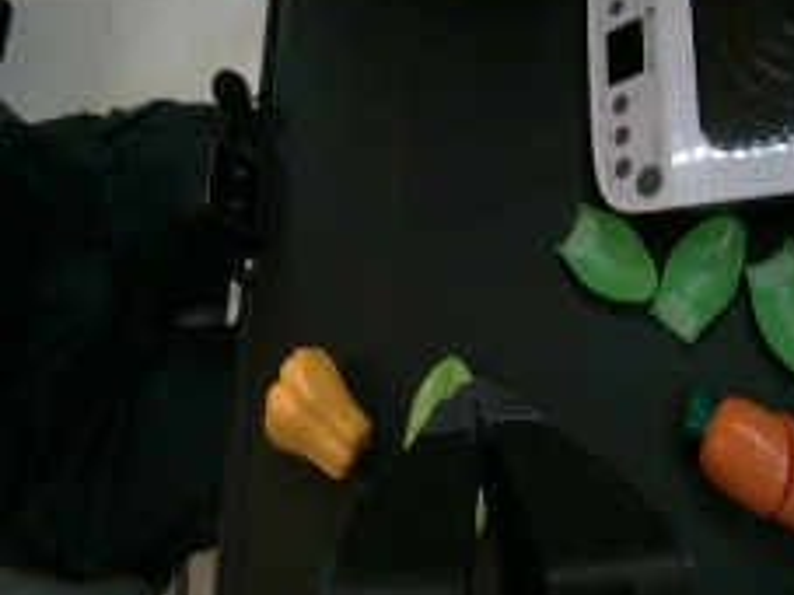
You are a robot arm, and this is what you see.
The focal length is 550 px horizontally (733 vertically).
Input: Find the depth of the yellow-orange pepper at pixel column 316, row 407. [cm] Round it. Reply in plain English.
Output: Measured from the camera, the yellow-orange pepper at pixel column 316, row 407 is 32 cm away.
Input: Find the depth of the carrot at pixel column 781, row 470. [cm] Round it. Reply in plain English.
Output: Measured from the camera, the carrot at pixel column 781, row 470 is 24 cm away.
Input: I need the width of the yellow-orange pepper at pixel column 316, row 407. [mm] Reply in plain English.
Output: The width of the yellow-orange pepper at pixel column 316, row 407 is 60 mm.
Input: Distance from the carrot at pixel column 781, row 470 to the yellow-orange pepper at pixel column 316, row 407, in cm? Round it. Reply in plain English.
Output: The 3D distance between the yellow-orange pepper at pixel column 316, row 407 and the carrot at pixel column 781, row 470 comes to 24 cm.
